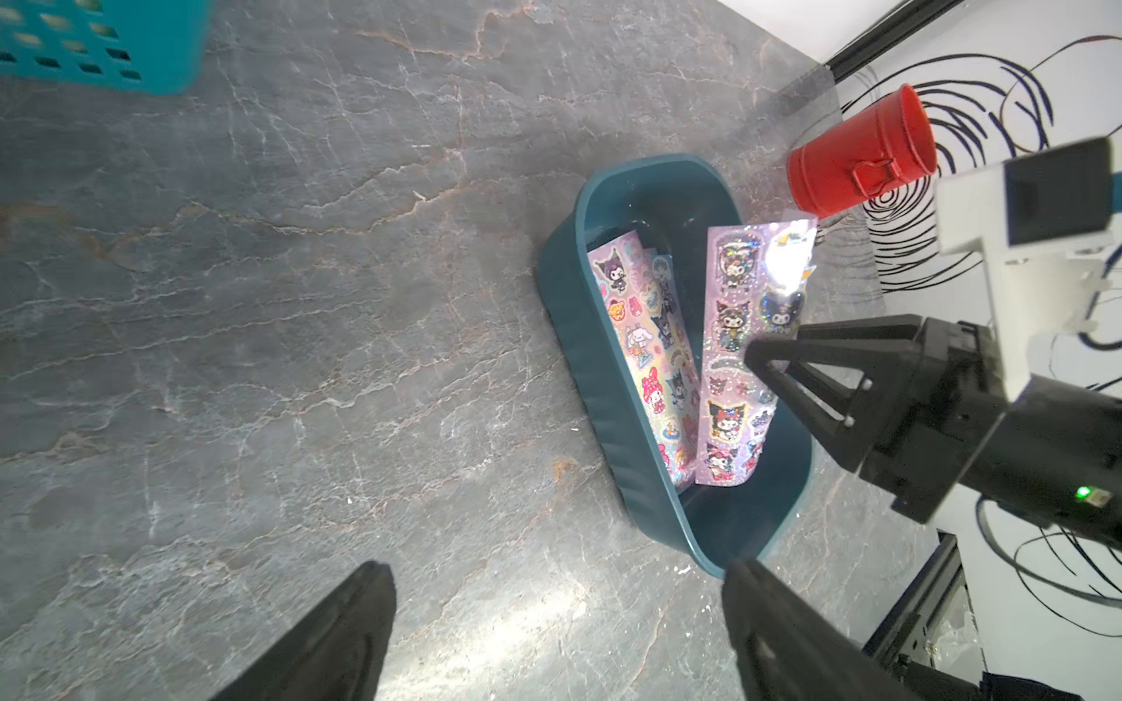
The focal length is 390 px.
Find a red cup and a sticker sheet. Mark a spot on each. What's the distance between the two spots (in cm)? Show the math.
Red cup: at (874, 152), depth ≈ 41.9 cm
Sticker sheet: at (757, 259), depth ≈ 22.6 cm
Gap across the image ≈ 27.1 cm
Depth gap = 41.9 - 22.6 = 19.3 cm
Distance = √(gap across the image² + depth gap²) = √(27.1² + 19.3²) = 33.3 cm
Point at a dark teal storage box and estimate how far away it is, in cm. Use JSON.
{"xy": [664, 195], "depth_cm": 30.1}
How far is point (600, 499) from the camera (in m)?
0.268
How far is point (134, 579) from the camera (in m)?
0.147
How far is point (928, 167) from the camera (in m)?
0.433
